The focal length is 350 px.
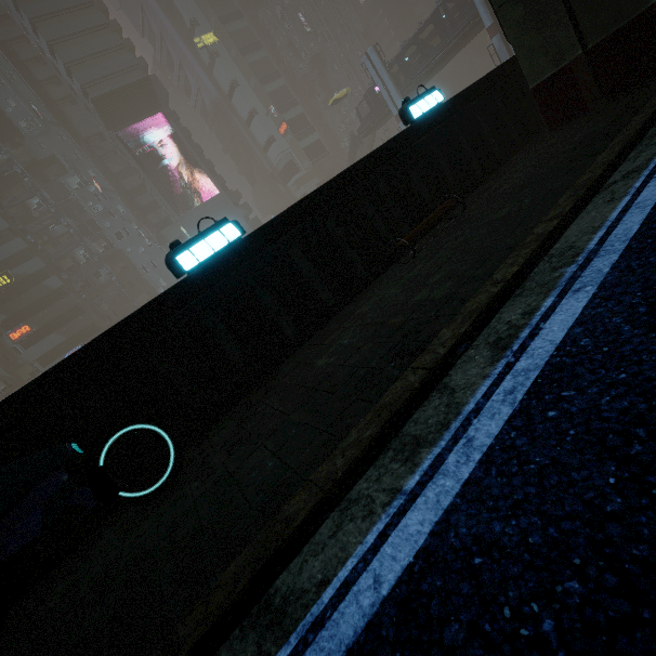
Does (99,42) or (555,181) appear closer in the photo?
(555,181)

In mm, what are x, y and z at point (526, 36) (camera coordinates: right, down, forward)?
(4296, -6313, 7673)

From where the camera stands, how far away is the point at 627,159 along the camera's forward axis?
13.7 feet

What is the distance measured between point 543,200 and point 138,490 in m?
6.25

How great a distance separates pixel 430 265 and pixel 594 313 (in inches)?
126

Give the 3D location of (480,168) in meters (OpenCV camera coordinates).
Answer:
(3.53, -3.70, 8.17)

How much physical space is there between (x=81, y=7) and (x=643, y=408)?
240 feet

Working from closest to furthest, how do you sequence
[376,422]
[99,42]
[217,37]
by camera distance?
[376,422] < [99,42] < [217,37]

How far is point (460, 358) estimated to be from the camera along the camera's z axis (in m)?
2.77

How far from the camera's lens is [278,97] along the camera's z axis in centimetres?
7006

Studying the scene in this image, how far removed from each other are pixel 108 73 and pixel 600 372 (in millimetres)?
67217

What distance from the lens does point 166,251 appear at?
180 feet

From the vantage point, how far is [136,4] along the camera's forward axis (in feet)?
243

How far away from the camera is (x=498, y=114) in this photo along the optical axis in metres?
8.58

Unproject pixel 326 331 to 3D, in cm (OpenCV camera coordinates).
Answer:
(-3, 7, 576)

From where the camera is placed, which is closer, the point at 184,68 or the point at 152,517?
the point at 152,517

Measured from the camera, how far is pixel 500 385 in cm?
219

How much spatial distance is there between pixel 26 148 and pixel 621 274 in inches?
2651

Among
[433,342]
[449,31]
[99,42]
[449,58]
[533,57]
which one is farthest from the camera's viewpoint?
[99,42]

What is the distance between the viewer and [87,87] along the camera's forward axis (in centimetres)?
4734

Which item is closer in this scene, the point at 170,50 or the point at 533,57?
the point at 533,57

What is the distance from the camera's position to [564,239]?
3410 mm

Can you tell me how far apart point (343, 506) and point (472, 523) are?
86cm
